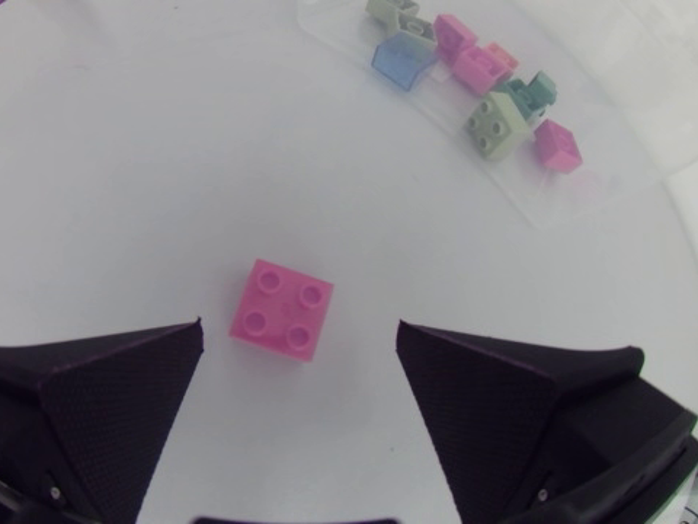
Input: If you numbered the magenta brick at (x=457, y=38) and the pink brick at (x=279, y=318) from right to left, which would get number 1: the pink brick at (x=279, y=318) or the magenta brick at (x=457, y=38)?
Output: The magenta brick.
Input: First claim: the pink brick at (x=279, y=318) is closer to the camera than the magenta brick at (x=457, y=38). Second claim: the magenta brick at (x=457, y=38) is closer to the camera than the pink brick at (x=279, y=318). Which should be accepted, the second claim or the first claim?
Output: The first claim.
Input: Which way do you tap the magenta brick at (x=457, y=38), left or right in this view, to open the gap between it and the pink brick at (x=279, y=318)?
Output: Right.
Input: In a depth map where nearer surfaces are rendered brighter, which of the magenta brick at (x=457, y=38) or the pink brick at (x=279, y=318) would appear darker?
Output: The magenta brick.
